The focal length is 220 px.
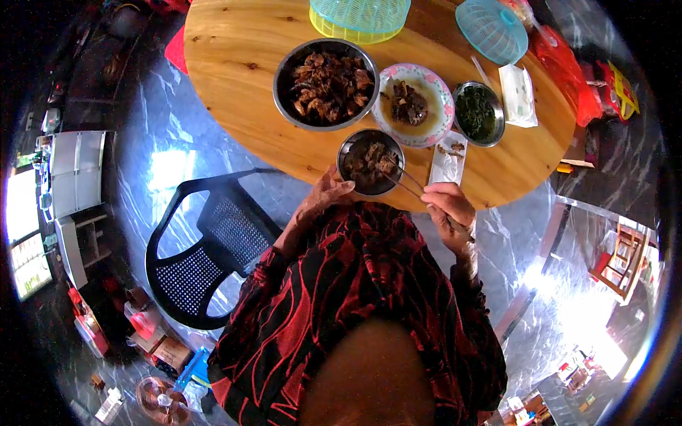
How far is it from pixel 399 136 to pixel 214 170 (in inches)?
50.52

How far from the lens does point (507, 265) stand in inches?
52.41

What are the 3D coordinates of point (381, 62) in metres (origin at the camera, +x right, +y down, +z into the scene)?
(0.103, -0.380, 0.447)

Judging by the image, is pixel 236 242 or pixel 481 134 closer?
pixel 481 134

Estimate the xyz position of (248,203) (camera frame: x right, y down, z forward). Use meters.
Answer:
(-0.398, -0.042, 0.883)

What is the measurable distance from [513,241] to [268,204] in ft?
5.849

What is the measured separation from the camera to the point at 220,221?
2.969ft

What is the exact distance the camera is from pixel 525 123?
1.257 feet

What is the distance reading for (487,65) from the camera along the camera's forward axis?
0.399m

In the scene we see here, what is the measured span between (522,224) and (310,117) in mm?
1710

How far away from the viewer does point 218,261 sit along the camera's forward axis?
96.9 centimetres

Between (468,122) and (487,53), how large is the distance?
25.1cm

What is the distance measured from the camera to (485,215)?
121.4 cm

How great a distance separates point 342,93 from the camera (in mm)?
392

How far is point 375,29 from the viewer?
35.8 centimetres

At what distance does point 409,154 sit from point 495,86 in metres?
0.352

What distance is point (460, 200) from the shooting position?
271 mm

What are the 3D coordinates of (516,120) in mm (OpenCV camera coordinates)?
(463, -245, 394)

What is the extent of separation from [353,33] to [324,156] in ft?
1.014
